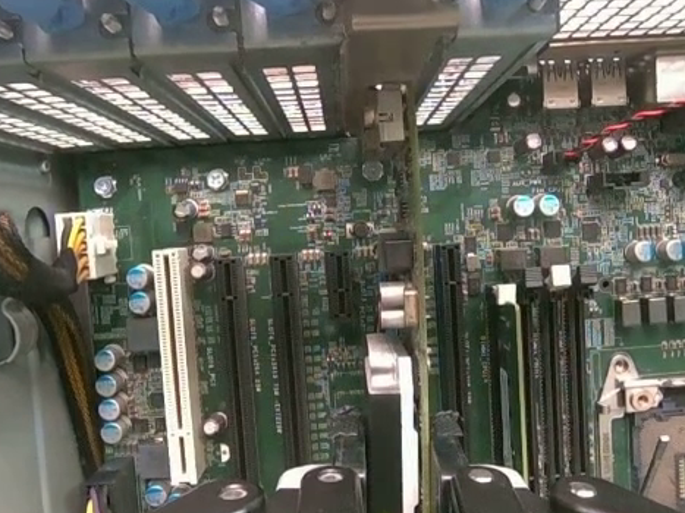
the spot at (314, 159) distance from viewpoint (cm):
21.9
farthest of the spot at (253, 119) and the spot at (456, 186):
spot at (456, 186)
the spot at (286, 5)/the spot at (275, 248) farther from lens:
spot at (275, 248)
